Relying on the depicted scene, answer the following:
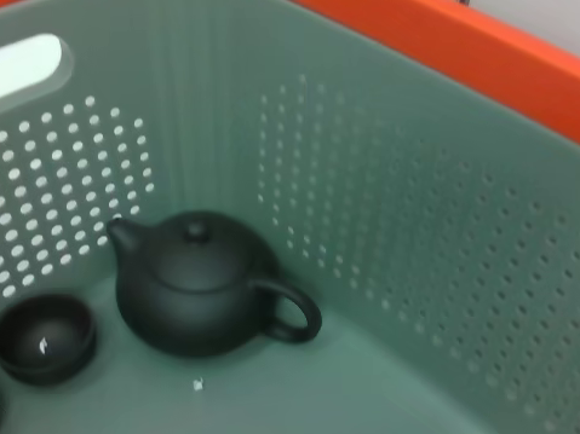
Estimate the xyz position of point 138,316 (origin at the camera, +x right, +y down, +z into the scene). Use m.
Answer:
(-0.073, 0.048, 0.355)

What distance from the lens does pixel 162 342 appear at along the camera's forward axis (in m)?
0.355

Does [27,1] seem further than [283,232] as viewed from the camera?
No

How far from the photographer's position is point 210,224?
36.1 centimetres

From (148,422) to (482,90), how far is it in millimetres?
216

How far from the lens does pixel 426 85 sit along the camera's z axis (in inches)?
10.52

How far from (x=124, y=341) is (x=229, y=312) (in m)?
0.063

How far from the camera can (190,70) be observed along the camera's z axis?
13.39 inches

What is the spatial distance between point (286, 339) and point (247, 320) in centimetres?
2.6

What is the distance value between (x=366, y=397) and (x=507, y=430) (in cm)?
6.8

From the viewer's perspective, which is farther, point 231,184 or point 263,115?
point 231,184

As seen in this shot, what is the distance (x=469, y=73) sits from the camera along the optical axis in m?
0.252

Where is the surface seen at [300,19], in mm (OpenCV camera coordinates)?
(4, -78, 293)

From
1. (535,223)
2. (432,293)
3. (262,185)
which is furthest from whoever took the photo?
(262,185)

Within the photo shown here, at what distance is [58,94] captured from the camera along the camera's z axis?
0.315 m

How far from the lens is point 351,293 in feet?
1.215

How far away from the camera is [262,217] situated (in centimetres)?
38.8

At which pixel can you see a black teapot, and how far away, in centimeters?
(206,288), 34.7 centimeters
